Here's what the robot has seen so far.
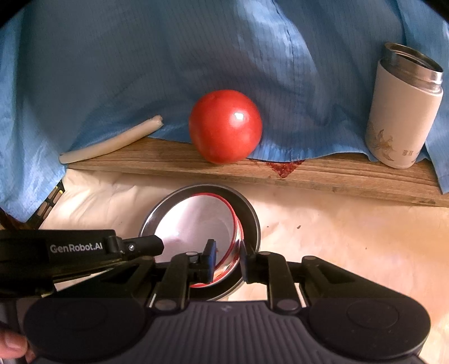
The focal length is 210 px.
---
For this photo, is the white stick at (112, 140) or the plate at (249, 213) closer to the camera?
The plate.
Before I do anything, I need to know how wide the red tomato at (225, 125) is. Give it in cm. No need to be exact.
About 7 centimeters.
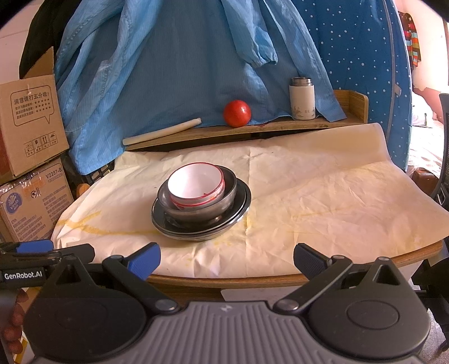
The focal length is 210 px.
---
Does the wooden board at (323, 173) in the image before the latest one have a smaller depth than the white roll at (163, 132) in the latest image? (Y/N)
Y.
